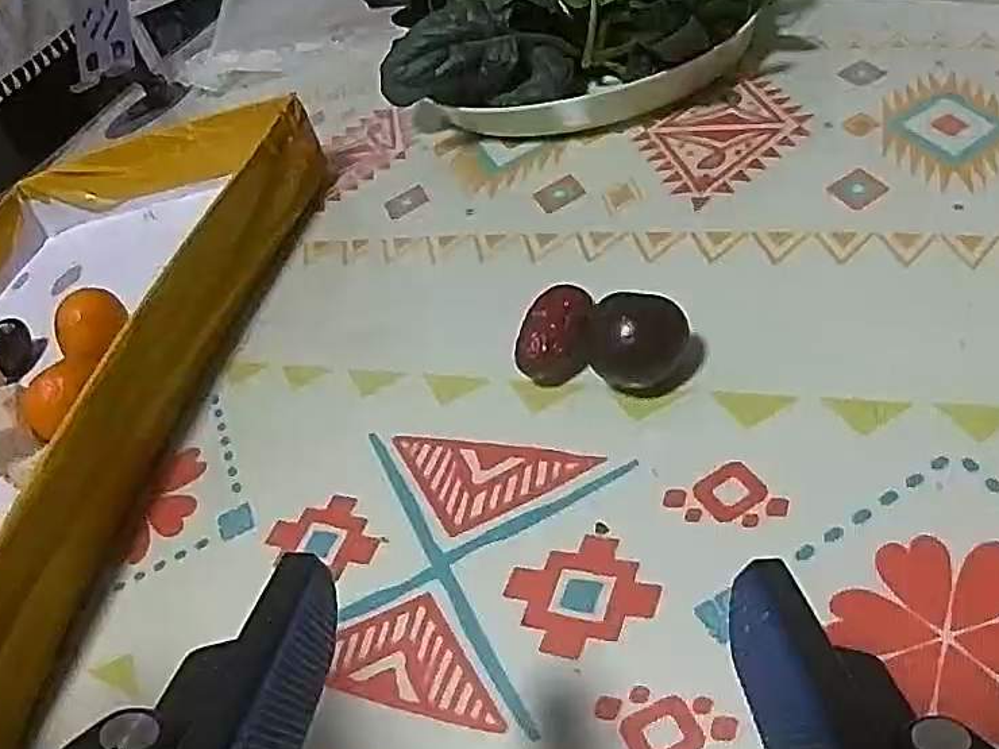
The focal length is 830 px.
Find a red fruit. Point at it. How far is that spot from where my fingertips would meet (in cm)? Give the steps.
Where the fingertips would meet: at (535, 585), depth ≈ 12.9 cm
Red fruit: at (552, 335), depth ≈ 23.5 cm
Ahead = object depth − fingertip depth = 23.5 − 12.9 = 10.6 cm
Right of the fingertips ≈ 0.6 cm
Down from the fingertips ≈ -4.3 cm
Total distance = √(ahead² + right² + down²) = √(10.6² + 0.6² + (-4.3)²) = 11.5 cm
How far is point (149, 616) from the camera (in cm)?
22.1
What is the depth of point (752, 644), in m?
0.106
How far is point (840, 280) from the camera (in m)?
0.237
